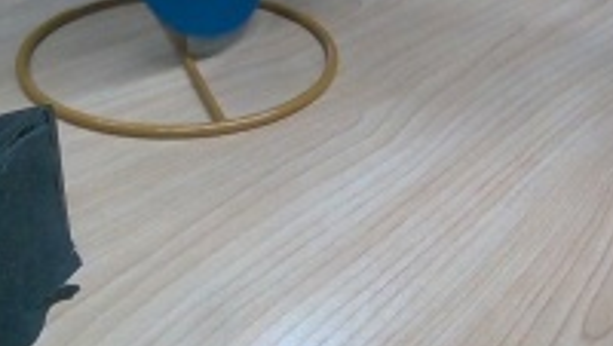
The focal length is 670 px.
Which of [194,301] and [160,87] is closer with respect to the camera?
[194,301]

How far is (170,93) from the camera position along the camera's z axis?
311 millimetres

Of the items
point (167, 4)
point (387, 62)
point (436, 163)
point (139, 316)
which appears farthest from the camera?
point (387, 62)

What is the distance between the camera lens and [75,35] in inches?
14.08

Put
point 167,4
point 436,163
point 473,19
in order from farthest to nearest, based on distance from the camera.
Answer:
point 473,19 > point 167,4 > point 436,163

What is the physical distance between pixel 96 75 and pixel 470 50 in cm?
20.2

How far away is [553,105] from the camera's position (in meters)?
0.33

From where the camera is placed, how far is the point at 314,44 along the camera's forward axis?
1.191 ft

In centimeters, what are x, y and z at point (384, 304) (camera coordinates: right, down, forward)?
(2.5, 4.2, 21.6)

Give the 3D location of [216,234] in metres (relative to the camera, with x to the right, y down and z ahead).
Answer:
(-0.032, 0.021, 0.238)

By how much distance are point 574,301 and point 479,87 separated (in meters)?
0.14

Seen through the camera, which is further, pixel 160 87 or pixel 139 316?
pixel 160 87

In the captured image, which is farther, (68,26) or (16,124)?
(68,26)

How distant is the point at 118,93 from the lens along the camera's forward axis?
0.31m

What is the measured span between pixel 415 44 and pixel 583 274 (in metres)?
0.18

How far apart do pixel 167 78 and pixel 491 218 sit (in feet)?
0.55

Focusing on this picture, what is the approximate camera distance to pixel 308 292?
21.8cm

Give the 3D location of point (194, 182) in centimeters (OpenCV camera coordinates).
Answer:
(-4.3, 0.3, 26.1)

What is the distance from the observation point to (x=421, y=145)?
290 mm

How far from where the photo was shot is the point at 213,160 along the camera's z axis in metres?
0.27

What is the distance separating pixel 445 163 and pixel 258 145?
0.08 meters

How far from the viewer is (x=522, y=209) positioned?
25.9 centimetres

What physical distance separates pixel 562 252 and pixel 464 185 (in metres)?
0.05
